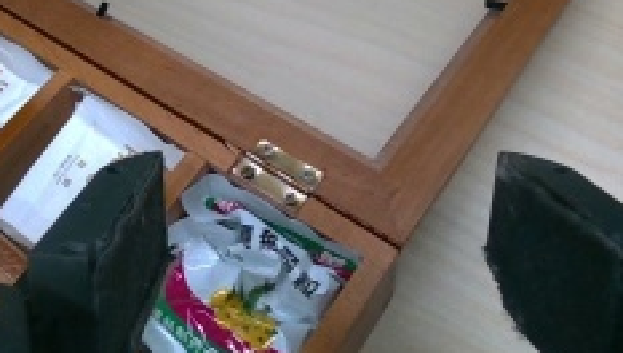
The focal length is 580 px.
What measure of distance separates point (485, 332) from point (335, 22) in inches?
5.68

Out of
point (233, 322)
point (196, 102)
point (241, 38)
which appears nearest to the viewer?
point (233, 322)

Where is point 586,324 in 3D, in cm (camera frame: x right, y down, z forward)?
(3.5, 1.9, 7.7)

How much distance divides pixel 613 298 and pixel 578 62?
0.635 feet

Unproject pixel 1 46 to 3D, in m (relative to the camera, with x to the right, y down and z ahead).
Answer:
(-0.123, -0.051, 0.221)

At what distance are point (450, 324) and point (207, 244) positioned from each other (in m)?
0.088

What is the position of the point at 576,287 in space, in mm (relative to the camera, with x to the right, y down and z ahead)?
(35, 14, 79)

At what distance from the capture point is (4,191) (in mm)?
193

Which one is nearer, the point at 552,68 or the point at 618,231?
the point at 618,231

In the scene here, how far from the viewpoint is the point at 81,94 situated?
19.8 cm

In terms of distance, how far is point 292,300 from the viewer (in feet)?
0.544

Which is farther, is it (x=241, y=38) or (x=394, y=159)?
(x=241, y=38)

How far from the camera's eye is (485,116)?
0.619ft

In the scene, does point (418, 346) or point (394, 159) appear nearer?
point (394, 159)

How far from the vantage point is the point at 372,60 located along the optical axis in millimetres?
250

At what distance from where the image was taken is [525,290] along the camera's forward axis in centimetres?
9.1

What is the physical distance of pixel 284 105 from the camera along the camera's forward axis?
0.244 metres

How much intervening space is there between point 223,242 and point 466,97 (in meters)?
0.092

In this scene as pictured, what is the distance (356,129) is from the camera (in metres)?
0.236

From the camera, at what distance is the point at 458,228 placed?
0.216m

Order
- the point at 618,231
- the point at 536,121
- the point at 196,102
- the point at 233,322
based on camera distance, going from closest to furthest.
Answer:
the point at 618,231 → the point at 233,322 → the point at 196,102 → the point at 536,121

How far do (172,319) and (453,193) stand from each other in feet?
0.377

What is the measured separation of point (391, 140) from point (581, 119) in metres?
0.091
